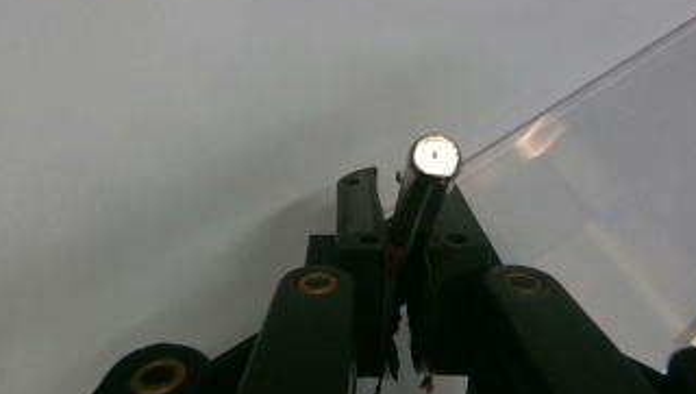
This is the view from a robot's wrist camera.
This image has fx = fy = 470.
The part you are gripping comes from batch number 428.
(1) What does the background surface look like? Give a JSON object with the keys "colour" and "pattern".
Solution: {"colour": "light grey", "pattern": "plain"}
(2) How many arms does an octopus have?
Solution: Eight
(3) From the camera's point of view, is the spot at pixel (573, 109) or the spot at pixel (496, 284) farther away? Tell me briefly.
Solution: The spot at pixel (573, 109).
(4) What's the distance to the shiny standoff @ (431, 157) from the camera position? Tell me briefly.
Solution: Around 0.069 metres.
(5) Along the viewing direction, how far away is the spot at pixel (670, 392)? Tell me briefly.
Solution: I'd say 0.059 metres.
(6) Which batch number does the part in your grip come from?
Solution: Batch 428
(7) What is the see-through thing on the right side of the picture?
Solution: A clear flat panel
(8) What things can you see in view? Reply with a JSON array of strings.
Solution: ["black gripper fingers", "small cylinder with a shiny end", "clear panel"]
